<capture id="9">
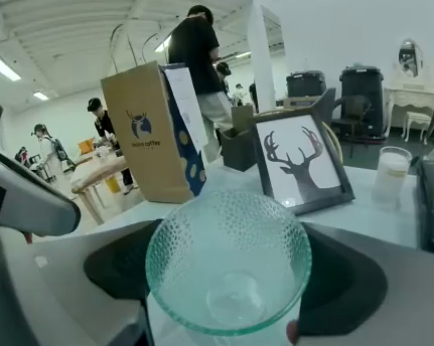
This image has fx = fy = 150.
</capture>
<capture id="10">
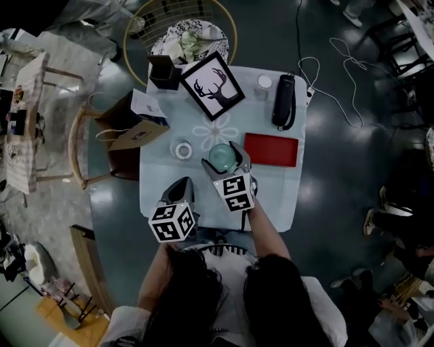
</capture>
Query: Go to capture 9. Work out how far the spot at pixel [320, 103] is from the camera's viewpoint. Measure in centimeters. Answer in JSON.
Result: {"result_cm": 86.0}
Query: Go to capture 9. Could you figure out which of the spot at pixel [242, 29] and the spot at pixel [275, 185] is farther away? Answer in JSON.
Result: {"result": "spot at pixel [242, 29]"}
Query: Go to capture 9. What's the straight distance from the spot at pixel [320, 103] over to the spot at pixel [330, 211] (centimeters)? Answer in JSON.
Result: {"result_cm": 101.4}
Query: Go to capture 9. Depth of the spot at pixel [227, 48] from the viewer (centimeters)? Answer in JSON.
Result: {"result_cm": 365.7}
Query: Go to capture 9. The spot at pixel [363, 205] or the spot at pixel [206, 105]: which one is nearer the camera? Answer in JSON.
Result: {"result": "spot at pixel [363, 205]"}
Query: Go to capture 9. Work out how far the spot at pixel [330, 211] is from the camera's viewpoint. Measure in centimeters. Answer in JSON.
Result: {"result_cm": 20.5}
